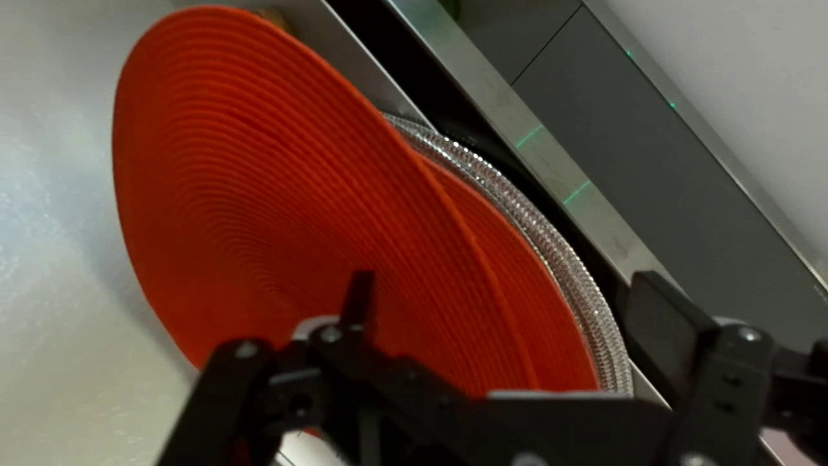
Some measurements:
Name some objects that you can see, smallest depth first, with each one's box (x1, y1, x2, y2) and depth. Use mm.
1. silver round placemat: [384, 114, 633, 395]; 249 mm
2. gray drawer cabinet: [466, 6, 828, 350]; 441 mm

